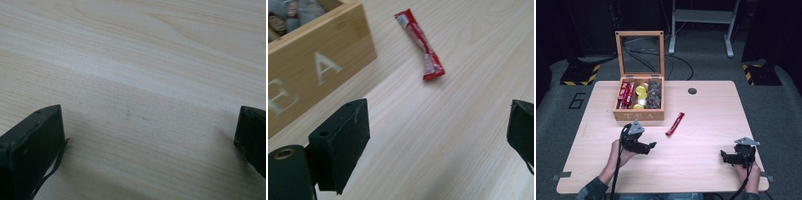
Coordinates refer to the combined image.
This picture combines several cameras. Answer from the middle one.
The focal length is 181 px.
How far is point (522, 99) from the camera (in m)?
0.205
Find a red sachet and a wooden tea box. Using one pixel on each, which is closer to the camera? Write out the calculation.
Red sachet: at (421, 42), depth ≈ 24.3 cm
Wooden tea box: at (296, 78), depth ≈ 17.0 cm
Comparison: 17.0 < 24.3
Answer: wooden tea box
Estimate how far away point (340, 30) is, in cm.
17.8
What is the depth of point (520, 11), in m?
0.299
